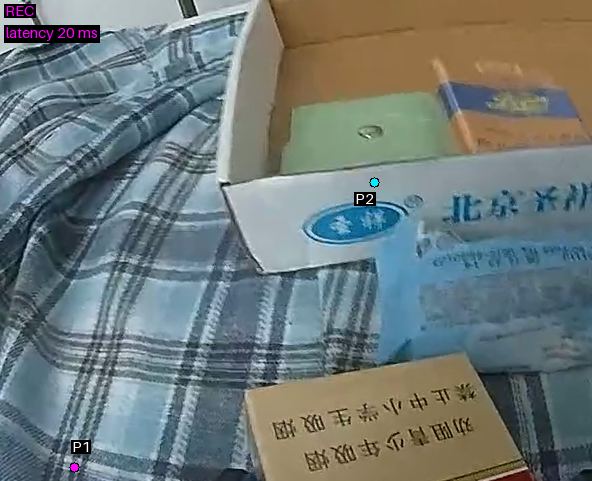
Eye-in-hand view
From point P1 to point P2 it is 0.128 meters.
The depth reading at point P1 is 0.155 meters.
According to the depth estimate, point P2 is 0.153 meters from the camera.
